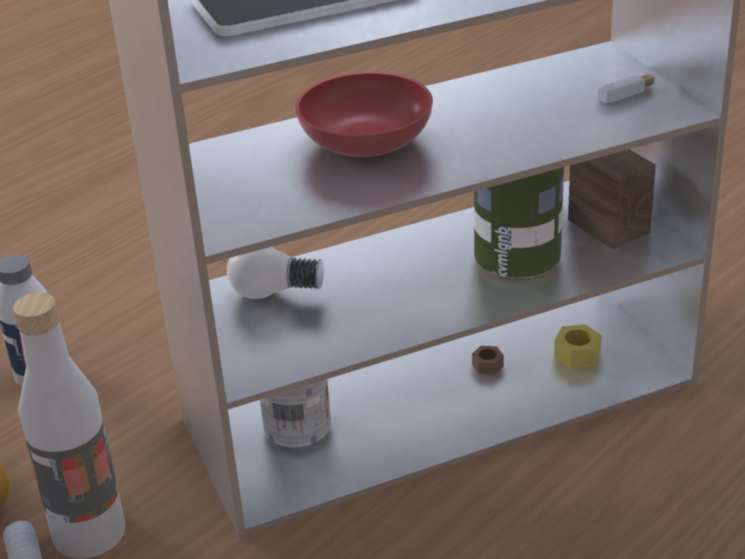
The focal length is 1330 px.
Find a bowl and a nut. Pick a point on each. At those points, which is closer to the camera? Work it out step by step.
Bowl: pixel (364, 113), depth ≈ 107.7 cm
Nut: pixel (487, 359), depth ≈ 122.3 cm
Compare the depths: 107.7 < 122.3
Closer: bowl
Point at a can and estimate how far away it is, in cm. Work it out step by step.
Position in the image: (519, 226)
Edges: (473, 223), (562, 223)
Span in the image = 562 − 473 = 89 px
Real span ≈ 7.3 cm
Depth = focal length × real span ÷ span in the image = 1330 × 7.3 ÷ 89 = 109.1 cm
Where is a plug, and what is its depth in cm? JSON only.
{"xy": [624, 88], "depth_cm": 108.3}
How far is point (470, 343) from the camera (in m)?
1.267
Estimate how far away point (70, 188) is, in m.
1.559
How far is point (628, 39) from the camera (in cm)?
115.3
